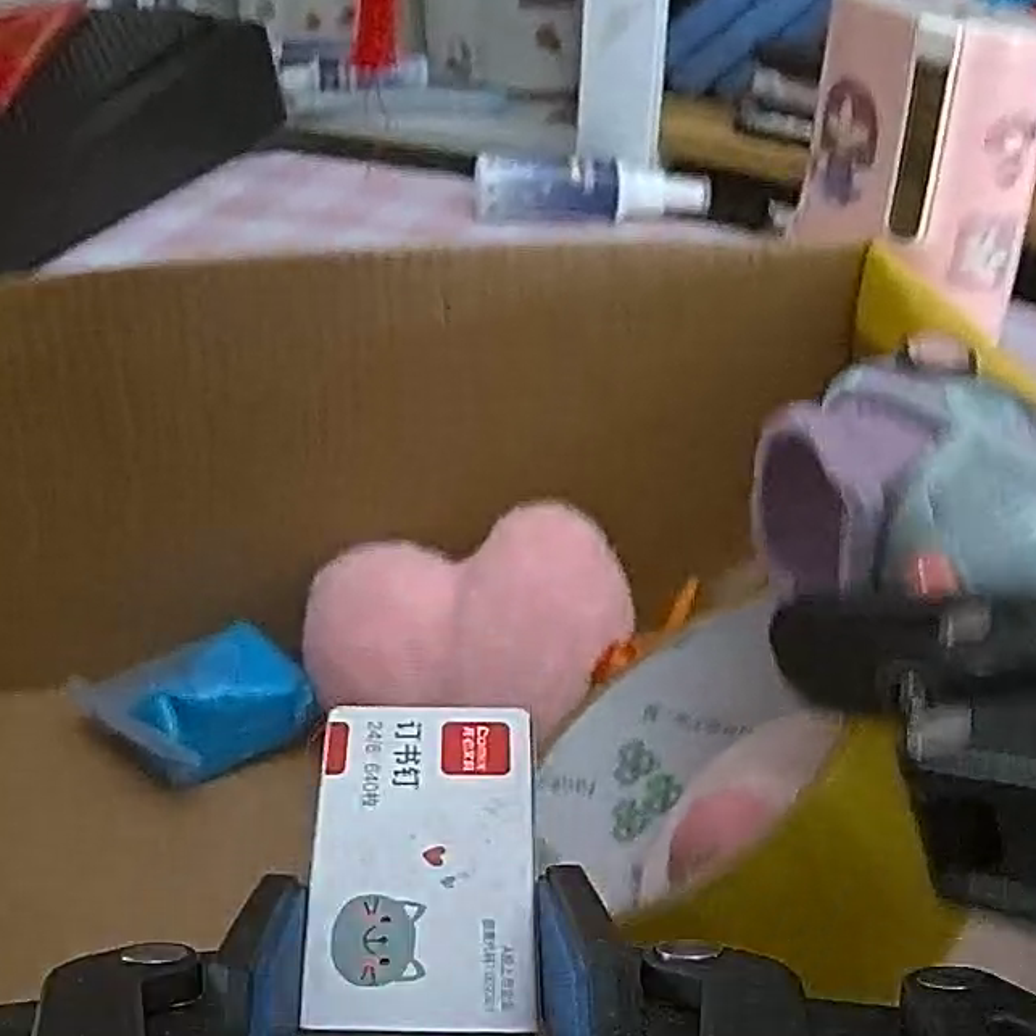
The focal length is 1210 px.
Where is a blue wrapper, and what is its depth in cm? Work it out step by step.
Location: (226, 701)
Opposite edges: (121, 739), (302, 671)
Apparent size = sqrt((302 - 121)^2 + (739 - 671)^2) = 193 px
Actual size: about 4.6 cm
Distance from the camera = focal length * actual size / apparent size = 1210 * 4.6 / 193 = 28.8 cm
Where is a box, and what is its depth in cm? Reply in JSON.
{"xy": [422, 838], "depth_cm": 14.6}
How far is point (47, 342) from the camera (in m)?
0.252
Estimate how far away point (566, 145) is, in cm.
67.7
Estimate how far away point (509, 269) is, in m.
0.262
